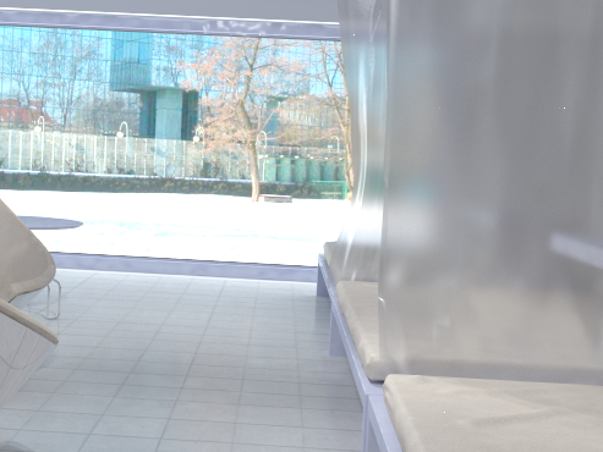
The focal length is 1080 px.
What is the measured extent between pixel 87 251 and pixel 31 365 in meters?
7.36

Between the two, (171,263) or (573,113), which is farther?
(171,263)

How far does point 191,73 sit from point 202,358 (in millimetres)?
5199

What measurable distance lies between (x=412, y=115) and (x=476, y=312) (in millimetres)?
626

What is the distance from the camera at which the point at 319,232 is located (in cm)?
1012

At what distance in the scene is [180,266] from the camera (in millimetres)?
8472

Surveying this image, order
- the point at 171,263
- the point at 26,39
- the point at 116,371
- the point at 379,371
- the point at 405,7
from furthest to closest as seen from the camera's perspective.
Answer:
the point at 26,39 → the point at 171,263 → the point at 116,371 → the point at 379,371 → the point at 405,7

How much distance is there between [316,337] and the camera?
19.7ft

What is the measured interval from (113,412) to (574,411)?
191 cm

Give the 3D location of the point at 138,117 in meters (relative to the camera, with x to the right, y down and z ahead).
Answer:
(-1.51, -1.01, 10.01)

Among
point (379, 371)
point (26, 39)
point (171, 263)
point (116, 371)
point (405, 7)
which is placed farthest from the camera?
point (26, 39)

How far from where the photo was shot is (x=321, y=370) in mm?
5126

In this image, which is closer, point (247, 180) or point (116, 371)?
point (116, 371)

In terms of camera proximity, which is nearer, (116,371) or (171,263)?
(116,371)

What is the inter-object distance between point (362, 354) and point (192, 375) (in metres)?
1.38

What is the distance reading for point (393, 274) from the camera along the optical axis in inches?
131

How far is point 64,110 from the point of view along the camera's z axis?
999cm

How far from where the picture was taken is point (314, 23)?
27.4ft

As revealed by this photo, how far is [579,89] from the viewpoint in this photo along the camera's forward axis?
10.8 feet

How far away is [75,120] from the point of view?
9998mm

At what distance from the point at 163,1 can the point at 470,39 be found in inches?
208

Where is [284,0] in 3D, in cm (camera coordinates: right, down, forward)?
(-13, -171, 820)

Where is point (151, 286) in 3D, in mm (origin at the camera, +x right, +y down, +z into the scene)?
(-1075, 432, 7694)
